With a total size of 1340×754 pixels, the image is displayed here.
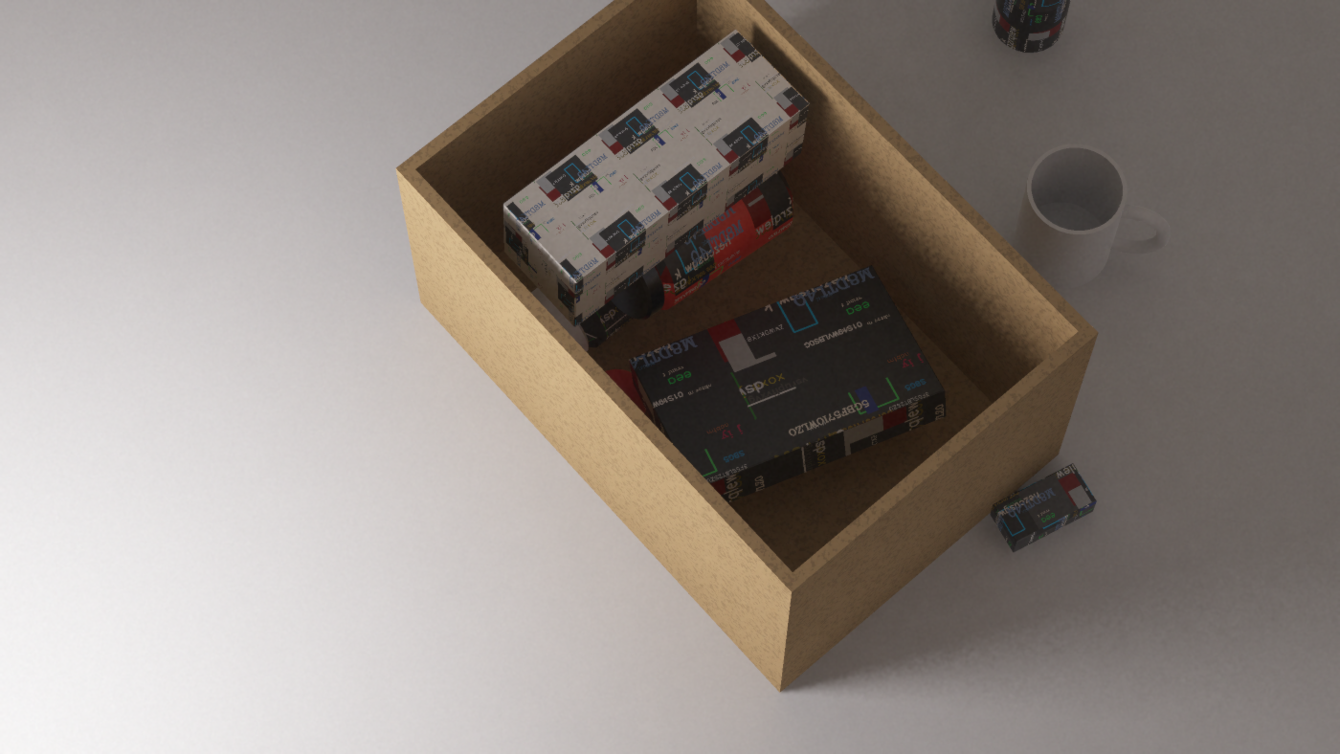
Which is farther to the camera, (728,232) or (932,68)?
(932,68)

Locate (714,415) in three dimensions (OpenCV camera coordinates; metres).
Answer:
(0.030, 0.026, 2.100)

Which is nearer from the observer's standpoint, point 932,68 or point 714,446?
point 714,446

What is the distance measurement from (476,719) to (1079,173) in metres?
0.567

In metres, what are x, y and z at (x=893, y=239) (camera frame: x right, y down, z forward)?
(0.152, -0.093, 2.141)

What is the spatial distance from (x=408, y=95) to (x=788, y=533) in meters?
0.433

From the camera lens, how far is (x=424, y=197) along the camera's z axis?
2.015 m

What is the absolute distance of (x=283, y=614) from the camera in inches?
84.31

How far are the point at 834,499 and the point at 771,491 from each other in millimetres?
43

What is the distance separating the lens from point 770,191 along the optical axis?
6.993ft

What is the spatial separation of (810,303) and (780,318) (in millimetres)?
23

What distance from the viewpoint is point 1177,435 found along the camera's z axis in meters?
2.190

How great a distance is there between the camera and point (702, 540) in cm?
201.5

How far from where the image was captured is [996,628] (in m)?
2.138

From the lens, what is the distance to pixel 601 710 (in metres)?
2.117

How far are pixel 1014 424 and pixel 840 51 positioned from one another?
16.12 inches

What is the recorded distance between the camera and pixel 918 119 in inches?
89.81

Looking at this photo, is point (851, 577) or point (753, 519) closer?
point (851, 577)

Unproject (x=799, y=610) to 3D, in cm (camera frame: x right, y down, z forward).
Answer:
(8.1, 14.7, 197.3)

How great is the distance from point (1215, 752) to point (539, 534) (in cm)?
48.0

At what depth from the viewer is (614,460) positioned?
206.5 cm
